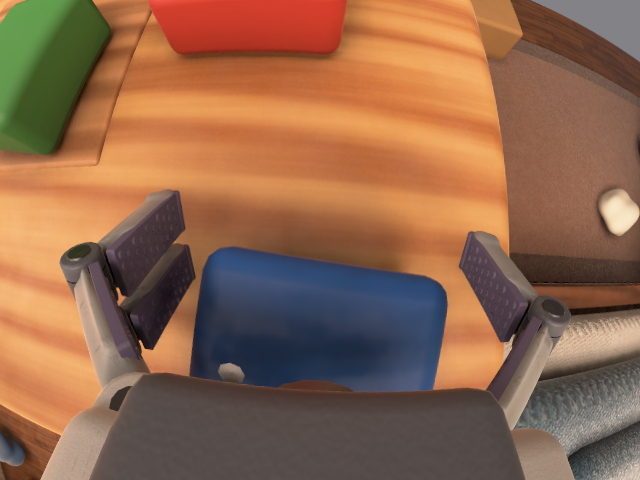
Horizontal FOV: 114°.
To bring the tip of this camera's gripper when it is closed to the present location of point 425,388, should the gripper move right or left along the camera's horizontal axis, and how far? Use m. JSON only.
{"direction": "right", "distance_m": 0.034}

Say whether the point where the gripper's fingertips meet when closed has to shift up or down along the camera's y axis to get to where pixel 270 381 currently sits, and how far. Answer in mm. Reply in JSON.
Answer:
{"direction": "down", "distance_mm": 45}

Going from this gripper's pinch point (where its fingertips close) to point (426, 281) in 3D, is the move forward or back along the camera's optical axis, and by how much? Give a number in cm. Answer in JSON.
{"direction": "back", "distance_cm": 2.5}

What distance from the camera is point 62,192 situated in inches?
6.34

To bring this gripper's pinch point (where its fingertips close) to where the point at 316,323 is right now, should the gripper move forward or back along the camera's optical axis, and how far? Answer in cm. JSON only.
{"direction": "back", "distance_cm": 3.2}

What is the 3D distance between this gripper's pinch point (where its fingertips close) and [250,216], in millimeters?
51

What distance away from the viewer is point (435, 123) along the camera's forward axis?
176 mm

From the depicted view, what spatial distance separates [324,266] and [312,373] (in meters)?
0.036

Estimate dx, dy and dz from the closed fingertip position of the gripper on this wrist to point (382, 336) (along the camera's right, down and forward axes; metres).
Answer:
(0.018, 0.030, -0.032)

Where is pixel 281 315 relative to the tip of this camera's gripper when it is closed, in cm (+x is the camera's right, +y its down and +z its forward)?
(-1.4, 2.3, -3.3)

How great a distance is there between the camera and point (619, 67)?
121.9cm

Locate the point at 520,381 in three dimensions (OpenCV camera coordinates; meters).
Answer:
(0.048, 0.034, 0.061)

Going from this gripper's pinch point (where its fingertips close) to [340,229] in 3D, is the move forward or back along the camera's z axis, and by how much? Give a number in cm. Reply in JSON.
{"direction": "forward", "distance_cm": 3.3}

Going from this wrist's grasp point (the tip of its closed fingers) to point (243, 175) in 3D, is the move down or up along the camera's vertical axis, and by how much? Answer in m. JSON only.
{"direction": "up", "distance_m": 0.036}

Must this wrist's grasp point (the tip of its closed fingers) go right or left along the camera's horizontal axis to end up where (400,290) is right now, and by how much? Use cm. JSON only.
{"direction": "right", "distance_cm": 2.4}

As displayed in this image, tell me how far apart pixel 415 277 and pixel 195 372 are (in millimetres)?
83

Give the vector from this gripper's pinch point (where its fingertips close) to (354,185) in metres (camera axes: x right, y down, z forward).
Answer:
(0.016, -0.030, 0.036)

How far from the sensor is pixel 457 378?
6.21 inches

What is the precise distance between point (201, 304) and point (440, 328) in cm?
8.2

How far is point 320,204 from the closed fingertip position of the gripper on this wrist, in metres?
0.039
